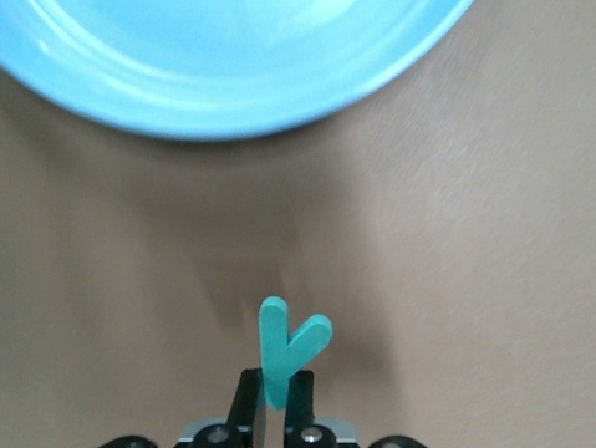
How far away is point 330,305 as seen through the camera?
0.579 feet

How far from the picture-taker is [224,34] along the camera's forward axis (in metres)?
0.159

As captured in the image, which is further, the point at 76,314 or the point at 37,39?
the point at 76,314

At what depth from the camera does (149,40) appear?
161 millimetres

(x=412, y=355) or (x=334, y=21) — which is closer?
(x=334, y=21)

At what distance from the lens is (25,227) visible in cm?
18.2

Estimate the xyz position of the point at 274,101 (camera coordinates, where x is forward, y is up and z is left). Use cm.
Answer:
(14.8, 3.8, 0.7)

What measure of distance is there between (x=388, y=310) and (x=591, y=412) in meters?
0.083

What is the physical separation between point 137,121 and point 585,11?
0.492 ft

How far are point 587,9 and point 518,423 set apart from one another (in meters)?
0.147

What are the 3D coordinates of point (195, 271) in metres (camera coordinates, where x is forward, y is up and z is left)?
(0.179, -0.018, 0.038)

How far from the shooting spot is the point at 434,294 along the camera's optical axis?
0.173m

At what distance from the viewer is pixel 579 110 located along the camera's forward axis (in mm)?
161

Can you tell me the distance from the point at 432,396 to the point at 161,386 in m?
0.102

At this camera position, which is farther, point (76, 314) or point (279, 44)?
point (76, 314)

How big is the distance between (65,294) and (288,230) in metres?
0.089

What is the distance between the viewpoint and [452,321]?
0.569ft

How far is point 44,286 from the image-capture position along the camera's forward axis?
0.184 metres

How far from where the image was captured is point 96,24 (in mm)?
162

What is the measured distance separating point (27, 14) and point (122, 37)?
30 millimetres

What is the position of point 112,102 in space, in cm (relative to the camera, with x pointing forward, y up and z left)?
(15.0, 3.8, 5.8)
